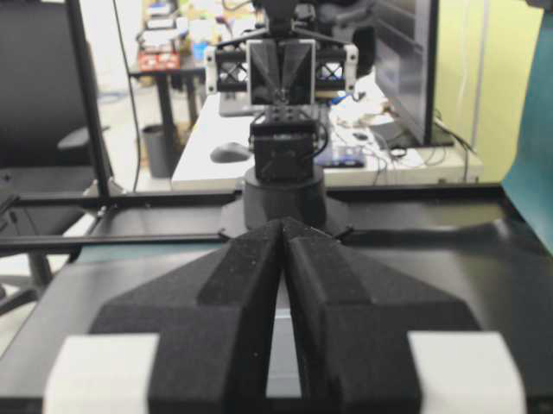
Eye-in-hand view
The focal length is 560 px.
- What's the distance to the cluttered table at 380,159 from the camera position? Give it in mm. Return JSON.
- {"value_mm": 1150}
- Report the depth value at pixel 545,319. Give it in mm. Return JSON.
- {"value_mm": 610}
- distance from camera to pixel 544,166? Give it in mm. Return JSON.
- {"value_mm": 764}
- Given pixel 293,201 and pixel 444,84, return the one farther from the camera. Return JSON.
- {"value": "pixel 444,84"}
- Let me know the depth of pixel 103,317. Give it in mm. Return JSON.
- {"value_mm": 83}
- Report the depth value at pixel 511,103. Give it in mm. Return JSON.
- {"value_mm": 2084}
